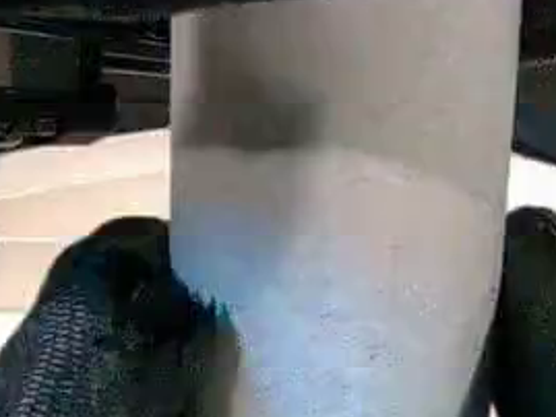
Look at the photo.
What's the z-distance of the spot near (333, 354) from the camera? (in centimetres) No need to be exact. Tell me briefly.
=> Looks like 8 cm.
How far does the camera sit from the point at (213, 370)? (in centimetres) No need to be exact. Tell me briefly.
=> Close to 9 cm.
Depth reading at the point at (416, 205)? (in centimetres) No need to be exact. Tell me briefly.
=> Estimated at 8 cm.
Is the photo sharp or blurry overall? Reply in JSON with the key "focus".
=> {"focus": "blurry"}
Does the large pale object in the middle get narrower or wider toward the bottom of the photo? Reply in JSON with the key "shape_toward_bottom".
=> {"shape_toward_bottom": "narrower"}
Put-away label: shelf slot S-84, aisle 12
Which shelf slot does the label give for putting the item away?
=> The label gives shelf slot S-84.
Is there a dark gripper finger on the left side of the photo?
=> Yes, there is a dark gripper finger on the left side.
